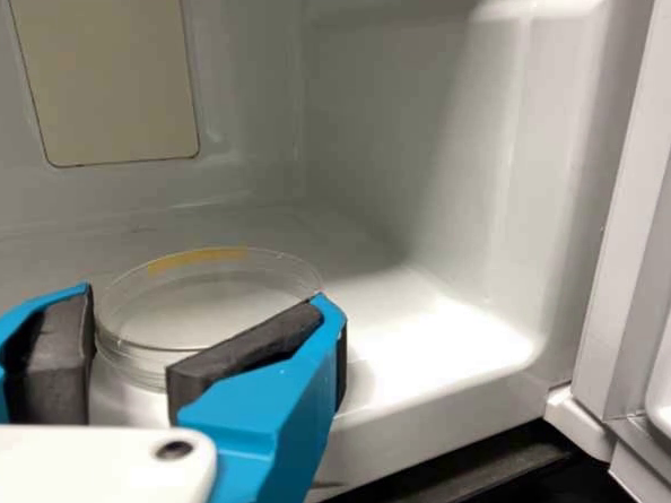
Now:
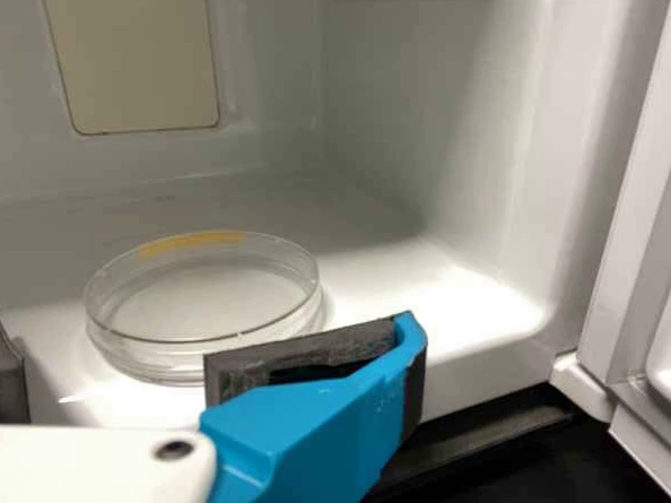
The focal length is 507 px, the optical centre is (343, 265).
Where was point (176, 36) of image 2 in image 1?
[153, 67]
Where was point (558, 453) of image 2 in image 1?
[556, 494]
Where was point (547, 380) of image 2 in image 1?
[541, 416]
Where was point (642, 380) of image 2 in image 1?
[641, 416]
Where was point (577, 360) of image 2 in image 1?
[572, 394]
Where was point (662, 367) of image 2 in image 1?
[662, 403]
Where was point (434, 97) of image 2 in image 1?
[414, 124]
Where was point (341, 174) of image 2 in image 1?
[325, 203]
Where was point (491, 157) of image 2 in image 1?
[474, 183]
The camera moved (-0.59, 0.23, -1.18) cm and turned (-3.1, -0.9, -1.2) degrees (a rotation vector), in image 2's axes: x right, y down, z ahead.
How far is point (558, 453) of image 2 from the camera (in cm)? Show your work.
Match in image 1: (556, 494)
Lens distortion: small
With the camera's turn undone = (556, 494) rotated by (3.1, 0.9, 1.2) degrees = (556, 467)
Parallax in y = 467 − 453 = 14 px
Pixels from centre = 467 − 265 = 202 px
Depth = (focal length × move down − pixels from centre × move ahead) ÷ parallax = (507 × 0.23 − 202 × (-1.18)) ÷ 14 = (116.61 − (-238.36)) ÷ 14 = 354.97 ÷ 14 = 25.4 cm
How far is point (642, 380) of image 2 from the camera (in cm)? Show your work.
Match in image 1: (641, 416)
Lens distortion: small
With the camera's turn undone = (641, 416) rotated by (3.1, 0.9, 1.2) degrees = (644, 394)
Parallax in y = 394 − 380 = 14 px
Pixels from centre = 394 − 265 = 129 px
Depth = (focal length × move down − pixels from centre × move ahead) ÷ parallax = (507 × 0.23 − 129 × (-1.18)) ÷ 14 = (116.61 − (-152.22)) ÷ 14 = 268.83 ÷ 14 = 19.2 cm
